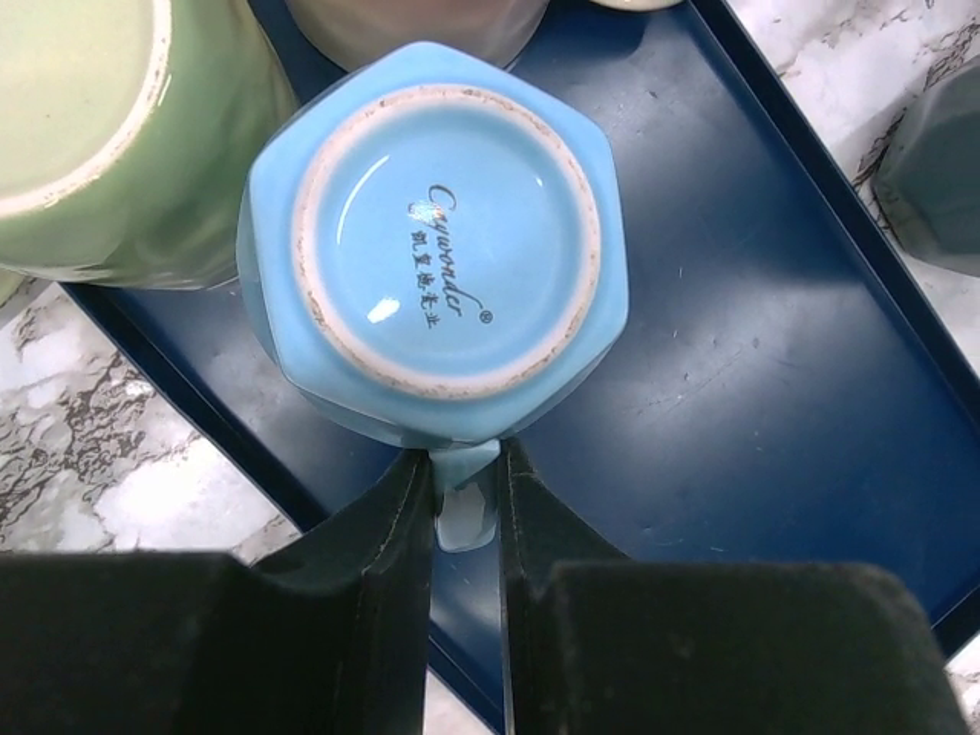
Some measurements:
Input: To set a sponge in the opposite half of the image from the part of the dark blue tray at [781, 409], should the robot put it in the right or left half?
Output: left
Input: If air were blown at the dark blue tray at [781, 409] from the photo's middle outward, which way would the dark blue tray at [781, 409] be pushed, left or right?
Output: right
